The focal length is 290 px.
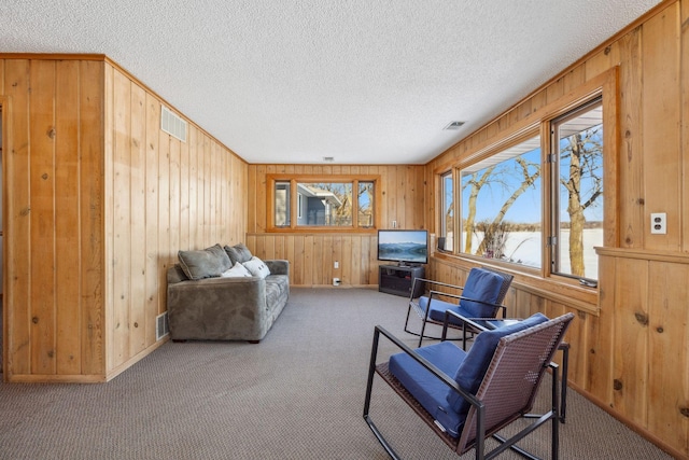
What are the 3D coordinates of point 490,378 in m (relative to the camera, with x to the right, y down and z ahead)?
(0.56, 0.57, 1.12)

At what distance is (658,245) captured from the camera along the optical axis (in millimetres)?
1646

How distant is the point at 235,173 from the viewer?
502 cm

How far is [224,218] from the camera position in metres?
4.60

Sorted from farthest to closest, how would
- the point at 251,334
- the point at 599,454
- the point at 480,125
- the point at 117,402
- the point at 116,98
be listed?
the point at 480,125 → the point at 251,334 → the point at 116,98 → the point at 117,402 → the point at 599,454

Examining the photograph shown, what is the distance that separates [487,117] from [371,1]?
2.22 meters

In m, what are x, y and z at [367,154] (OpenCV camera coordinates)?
(0.39, -1.28, 4.91)

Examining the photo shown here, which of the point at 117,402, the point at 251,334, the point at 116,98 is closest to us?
the point at 117,402

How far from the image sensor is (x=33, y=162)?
2.20 meters

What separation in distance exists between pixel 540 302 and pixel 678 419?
1.03m

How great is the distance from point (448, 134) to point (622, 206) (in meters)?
2.31

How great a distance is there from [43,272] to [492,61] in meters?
3.73

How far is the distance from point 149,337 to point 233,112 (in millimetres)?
2417

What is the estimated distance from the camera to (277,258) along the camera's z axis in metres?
5.58

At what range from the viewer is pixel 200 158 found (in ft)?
12.4

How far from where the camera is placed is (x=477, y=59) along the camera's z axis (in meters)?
2.12

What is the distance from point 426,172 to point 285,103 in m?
3.48

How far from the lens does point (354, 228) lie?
5727mm

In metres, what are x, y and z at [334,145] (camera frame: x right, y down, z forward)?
(-0.16, -1.28, 4.39)

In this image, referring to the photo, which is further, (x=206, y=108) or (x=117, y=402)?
(x=206, y=108)

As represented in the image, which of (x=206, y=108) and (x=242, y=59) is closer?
(x=242, y=59)

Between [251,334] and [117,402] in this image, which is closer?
[117,402]

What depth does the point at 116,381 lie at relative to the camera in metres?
2.23
